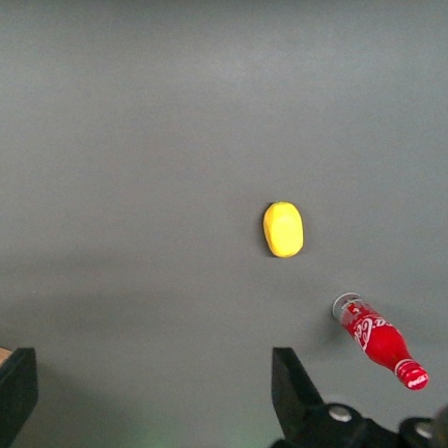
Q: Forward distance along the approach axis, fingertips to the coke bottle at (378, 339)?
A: About 12.7 in
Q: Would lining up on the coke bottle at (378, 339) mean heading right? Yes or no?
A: Yes
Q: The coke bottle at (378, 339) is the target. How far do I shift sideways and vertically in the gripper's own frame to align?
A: 10.2 in to the right; 5.5 in down
